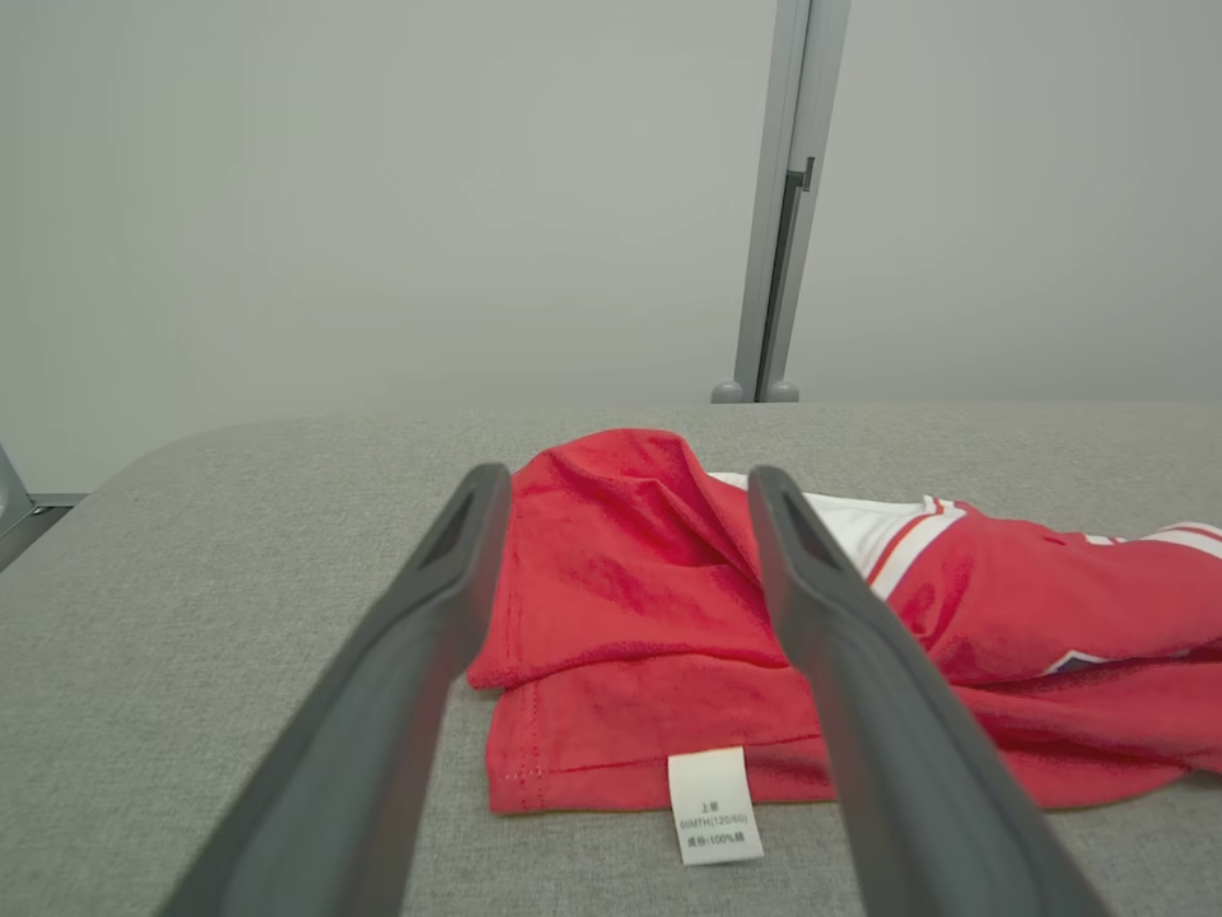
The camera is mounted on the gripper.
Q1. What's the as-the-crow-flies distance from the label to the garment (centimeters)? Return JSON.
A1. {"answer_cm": 8.4}

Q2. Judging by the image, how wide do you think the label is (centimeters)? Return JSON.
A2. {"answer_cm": 2.6}

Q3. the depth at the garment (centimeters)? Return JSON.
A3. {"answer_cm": 25.5}

